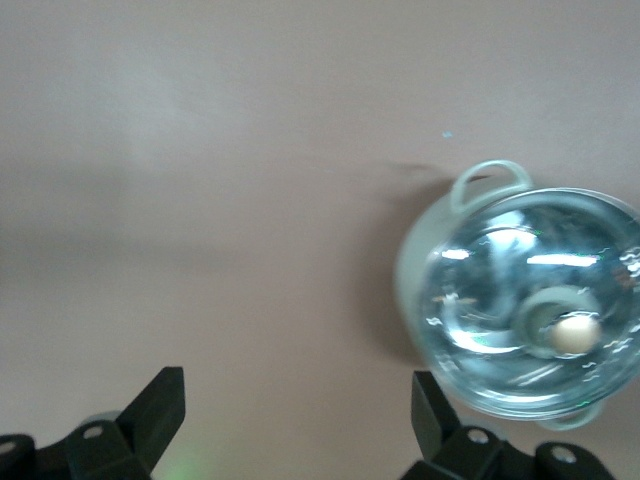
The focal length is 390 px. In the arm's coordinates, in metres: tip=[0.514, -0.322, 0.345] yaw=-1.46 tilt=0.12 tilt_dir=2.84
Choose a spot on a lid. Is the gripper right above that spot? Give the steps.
Lid: pixel (530, 322)
Where the gripper would land: (328, 238)
Offset right in the picture ~ 0.186 m
Offset up in the picture ~ -0.046 m
Picture right, in the arm's axes = (cos(yaw), sin(yaw)) = (cos(-1.46), sin(-1.46)) = (0.111, -0.994)
Picture up, in the arm's axes = (-sin(yaw), cos(yaw)) = (0.994, 0.111)
Move = offset right * picture right + offset up * picture up = 0.186 * (0.111, -0.994) + (-0.046) * (0.994, 0.111) = (-0.025, -0.190) m
Target = tip + move = (0.514, -0.322) + (-0.025, -0.190) = (0.489, -0.512) m
Length of the move = sqrt((-0.025)**2 + (-0.190)**2) = 0.192 m
Lined up (within 0.02 m)? 0.192 >= 0.02, so no
